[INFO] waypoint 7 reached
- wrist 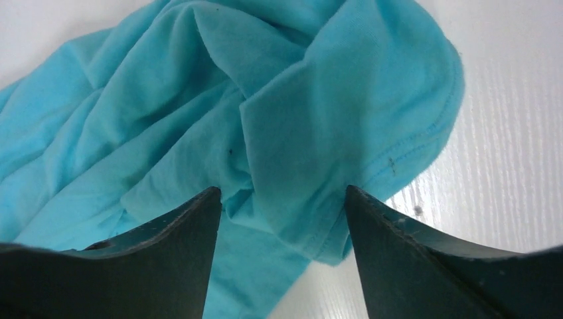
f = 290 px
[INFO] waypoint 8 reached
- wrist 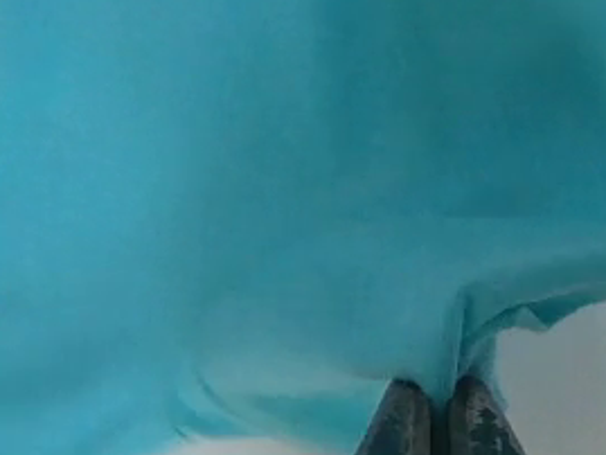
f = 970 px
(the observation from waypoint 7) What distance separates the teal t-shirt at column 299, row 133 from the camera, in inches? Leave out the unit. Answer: 5.2
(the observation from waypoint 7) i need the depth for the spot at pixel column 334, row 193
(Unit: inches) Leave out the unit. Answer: 5.7
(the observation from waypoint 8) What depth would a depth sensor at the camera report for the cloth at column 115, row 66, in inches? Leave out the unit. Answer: 11.9
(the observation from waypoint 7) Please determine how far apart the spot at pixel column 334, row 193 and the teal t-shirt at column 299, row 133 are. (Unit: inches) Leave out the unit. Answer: 1.5
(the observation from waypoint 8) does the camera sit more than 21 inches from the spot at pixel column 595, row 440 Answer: no
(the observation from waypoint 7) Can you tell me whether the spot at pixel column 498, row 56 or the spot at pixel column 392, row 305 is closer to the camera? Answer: spot at pixel column 392, row 305
